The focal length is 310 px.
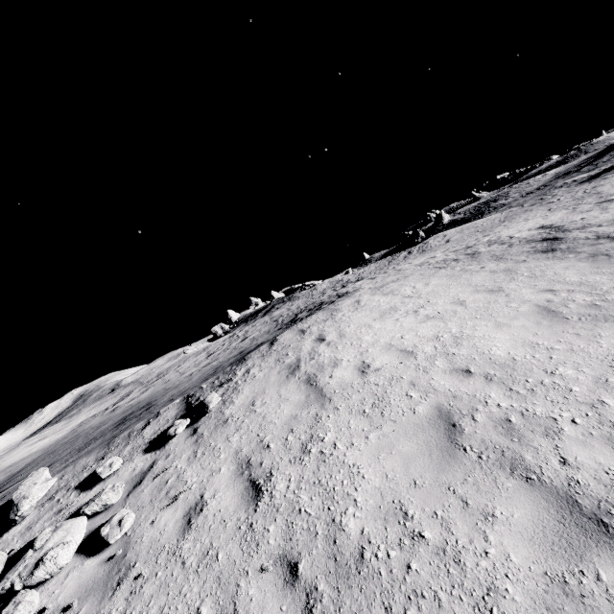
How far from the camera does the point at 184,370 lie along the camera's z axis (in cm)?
2209

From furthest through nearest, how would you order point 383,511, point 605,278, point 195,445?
point 605,278
point 195,445
point 383,511

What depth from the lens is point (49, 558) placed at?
4598 mm

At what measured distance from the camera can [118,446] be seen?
762cm

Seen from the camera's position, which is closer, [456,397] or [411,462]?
[411,462]

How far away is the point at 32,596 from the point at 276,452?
12.5 ft

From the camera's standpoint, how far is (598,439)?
11.9ft

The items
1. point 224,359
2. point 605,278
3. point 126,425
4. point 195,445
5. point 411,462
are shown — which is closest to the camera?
point 411,462

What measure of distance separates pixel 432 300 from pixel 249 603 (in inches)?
349

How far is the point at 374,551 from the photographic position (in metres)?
3.37

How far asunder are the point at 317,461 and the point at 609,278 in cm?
807

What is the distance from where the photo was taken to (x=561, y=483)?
3336 millimetres

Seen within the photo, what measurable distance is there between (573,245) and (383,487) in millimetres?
11461

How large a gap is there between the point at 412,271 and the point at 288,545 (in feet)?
50.5

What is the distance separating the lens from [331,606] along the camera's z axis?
10.1 feet

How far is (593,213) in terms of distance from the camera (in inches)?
550

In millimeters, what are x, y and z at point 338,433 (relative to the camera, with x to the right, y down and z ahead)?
(535, 2164, 5266)

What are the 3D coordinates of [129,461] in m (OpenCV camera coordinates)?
(-3.97, 3.46, 6.85)

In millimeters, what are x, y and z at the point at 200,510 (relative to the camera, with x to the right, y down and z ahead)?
(-1678, 3198, 4816)

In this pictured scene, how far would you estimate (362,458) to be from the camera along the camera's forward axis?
4.60 m

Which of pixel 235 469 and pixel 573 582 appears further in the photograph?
pixel 235 469

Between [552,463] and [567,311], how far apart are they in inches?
169

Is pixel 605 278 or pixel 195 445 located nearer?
pixel 195 445
